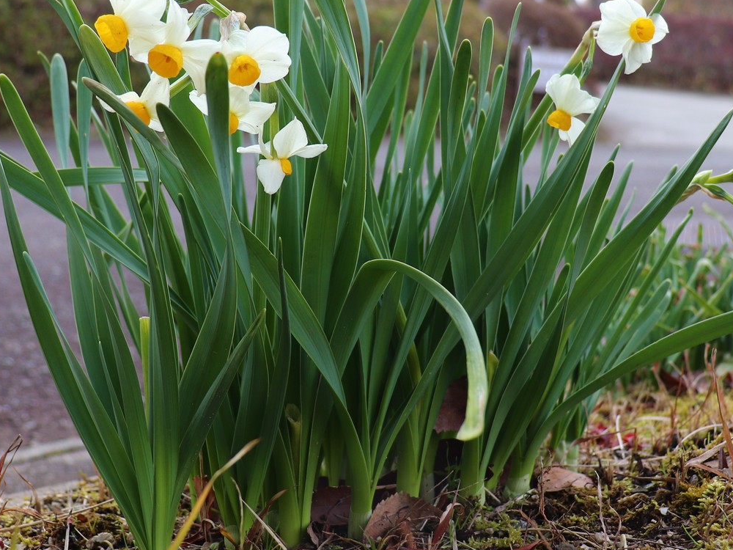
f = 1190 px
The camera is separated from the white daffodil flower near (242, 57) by 45.6 cm.
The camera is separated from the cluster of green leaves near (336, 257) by 52.5 cm.
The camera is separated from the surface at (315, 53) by 58.9 cm.
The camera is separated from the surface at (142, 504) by 52.2 cm.
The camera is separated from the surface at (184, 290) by 53.9 cm.
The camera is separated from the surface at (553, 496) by 60.9 cm.
